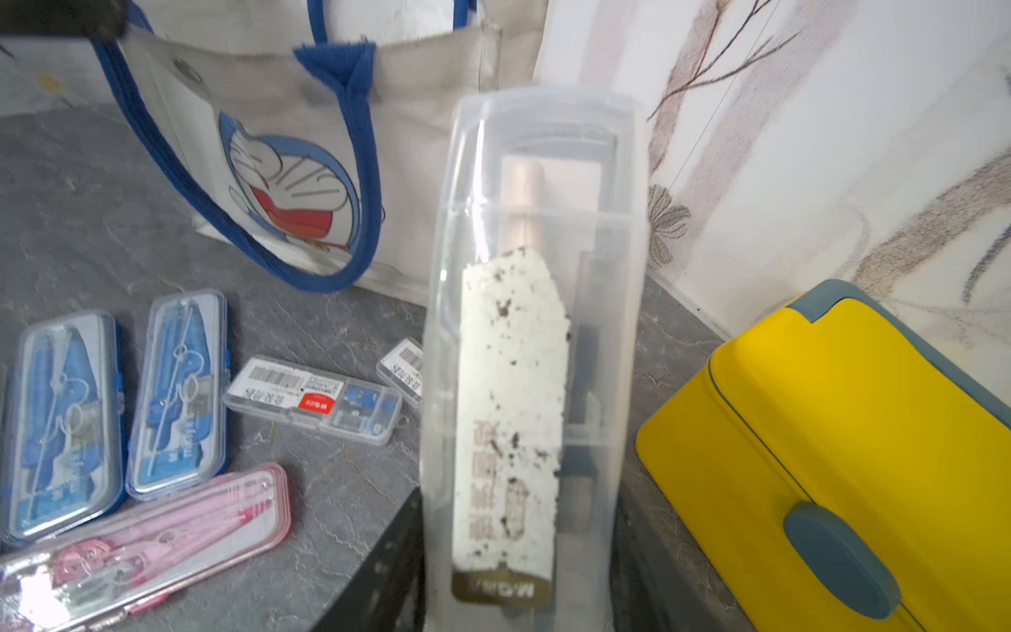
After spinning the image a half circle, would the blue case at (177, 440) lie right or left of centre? Right.
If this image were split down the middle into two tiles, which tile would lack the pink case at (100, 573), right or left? Right.
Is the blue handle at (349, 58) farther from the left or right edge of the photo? Right.
